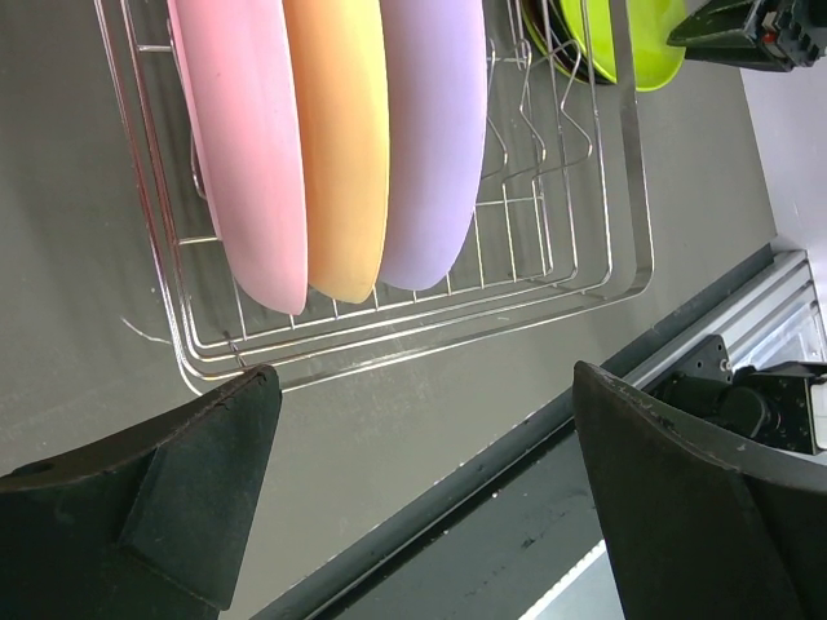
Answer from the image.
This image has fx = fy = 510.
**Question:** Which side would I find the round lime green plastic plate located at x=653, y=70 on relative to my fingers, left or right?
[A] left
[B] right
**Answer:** B

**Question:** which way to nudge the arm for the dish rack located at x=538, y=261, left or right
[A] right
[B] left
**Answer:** A

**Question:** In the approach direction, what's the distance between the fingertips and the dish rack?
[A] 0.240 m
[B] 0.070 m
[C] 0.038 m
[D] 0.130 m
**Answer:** A

